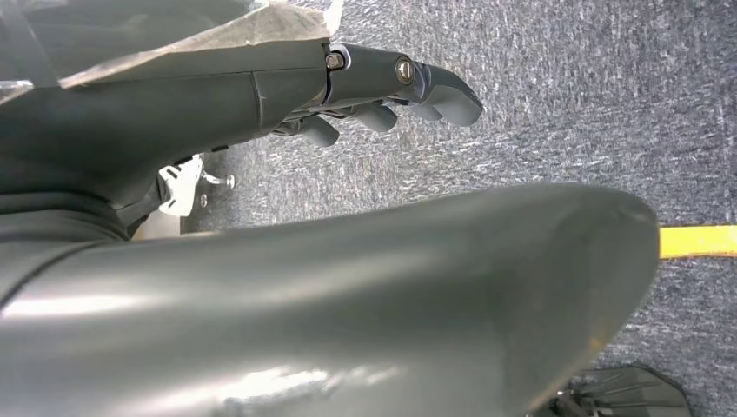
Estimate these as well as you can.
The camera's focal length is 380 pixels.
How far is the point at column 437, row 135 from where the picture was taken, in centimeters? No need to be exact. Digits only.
76

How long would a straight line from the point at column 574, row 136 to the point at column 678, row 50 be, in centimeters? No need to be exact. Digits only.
16

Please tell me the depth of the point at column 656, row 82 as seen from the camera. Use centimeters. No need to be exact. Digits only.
51

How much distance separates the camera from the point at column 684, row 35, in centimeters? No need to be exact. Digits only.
49

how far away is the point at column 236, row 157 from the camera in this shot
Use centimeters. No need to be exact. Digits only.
129

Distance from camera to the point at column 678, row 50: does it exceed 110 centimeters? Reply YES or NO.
NO

